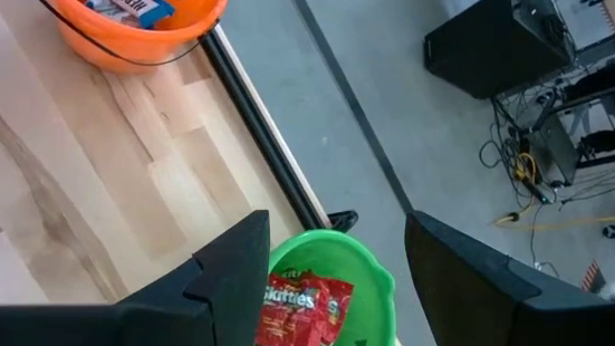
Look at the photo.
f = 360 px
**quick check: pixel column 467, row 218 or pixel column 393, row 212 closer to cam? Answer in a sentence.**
Pixel column 393, row 212 is closer.

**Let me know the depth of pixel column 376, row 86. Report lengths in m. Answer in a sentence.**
The camera is 1.97 m from pixel column 376, row 86.

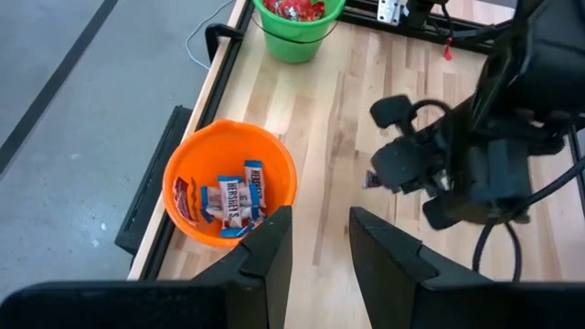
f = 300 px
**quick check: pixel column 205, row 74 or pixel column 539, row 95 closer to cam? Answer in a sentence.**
Pixel column 539, row 95 is closer.

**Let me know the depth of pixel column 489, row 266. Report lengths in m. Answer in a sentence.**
The camera is 0.51 m from pixel column 489, row 266.

